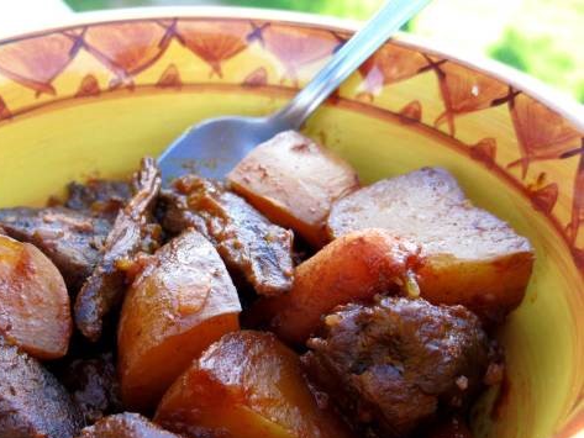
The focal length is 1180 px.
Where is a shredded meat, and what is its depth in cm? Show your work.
Location: (120, 253)
Edge pixels: (84, 336), (157, 165)
Size in pixels = sqrt((157 - 84)^2 + (336 - 165)^2) = 186 px
Real size: about 4.4 cm
Distance from the camera = focal length * real size / size in pixels = 1180 * 4.4 / 186 = 27.9 cm
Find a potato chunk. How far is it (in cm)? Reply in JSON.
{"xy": [264, 415], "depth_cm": 23.9}
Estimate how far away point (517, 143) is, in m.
0.282
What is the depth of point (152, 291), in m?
0.262
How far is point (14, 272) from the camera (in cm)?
27.1
